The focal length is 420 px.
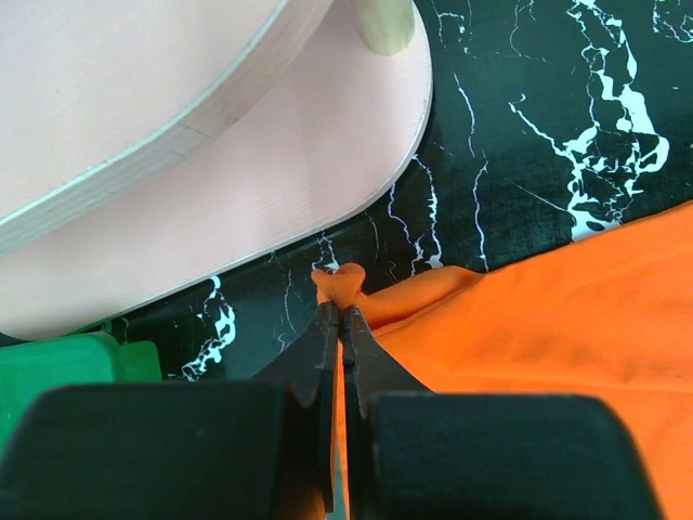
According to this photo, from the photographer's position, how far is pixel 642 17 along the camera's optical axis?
23.6 centimetres

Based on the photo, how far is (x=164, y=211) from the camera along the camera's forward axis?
28.6 centimetres

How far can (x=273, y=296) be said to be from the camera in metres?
0.29

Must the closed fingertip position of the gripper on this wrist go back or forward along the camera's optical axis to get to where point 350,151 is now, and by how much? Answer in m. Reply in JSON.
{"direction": "forward", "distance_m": 0.104}

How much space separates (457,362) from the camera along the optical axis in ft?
0.83

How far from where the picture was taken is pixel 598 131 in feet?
0.79

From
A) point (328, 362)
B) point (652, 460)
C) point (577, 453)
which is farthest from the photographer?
point (652, 460)

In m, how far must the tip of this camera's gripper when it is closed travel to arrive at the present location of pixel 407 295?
0.12

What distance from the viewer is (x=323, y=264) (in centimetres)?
28.5

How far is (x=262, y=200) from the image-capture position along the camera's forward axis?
268 millimetres

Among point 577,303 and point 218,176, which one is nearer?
point 577,303

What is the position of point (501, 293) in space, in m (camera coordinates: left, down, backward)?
(-0.091, 0.017, -0.250)

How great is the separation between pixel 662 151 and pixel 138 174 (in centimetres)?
26.6

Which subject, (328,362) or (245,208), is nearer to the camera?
(328,362)

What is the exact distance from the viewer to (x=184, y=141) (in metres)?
0.10

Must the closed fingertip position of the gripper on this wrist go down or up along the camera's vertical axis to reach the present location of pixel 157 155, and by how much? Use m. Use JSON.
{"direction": "up", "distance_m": 0.045}

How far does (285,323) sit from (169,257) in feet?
0.30

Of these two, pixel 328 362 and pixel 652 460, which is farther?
pixel 652 460

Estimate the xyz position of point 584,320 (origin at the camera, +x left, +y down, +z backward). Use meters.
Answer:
(-0.135, 0.032, -0.239)

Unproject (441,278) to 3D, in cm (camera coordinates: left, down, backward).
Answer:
(-5.6, 0.9, -25.7)

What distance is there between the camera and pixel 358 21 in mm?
222

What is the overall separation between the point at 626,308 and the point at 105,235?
0.34 m

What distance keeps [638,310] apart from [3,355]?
394 mm

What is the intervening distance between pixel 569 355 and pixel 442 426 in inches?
9.54

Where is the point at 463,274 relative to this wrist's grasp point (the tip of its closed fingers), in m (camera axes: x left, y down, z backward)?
(-0.072, -0.013, -0.108)

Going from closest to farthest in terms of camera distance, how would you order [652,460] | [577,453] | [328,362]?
[577,453] → [328,362] → [652,460]

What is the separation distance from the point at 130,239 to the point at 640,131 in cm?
32.8
